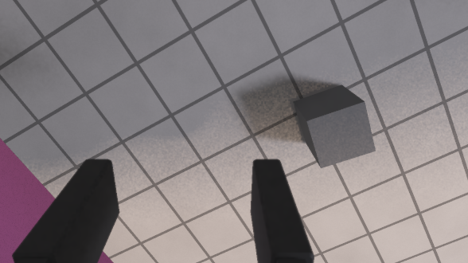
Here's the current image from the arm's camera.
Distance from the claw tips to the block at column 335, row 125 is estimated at 9.1 centimeters.
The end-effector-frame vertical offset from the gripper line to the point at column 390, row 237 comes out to 10.4 centimeters down.
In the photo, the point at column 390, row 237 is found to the right of the gripper.
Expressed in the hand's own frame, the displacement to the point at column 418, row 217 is 14.2 centimeters to the right, 8.8 centimeters down and 8.9 centimeters forward.
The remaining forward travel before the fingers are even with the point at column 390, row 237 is 8.8 centimeters.
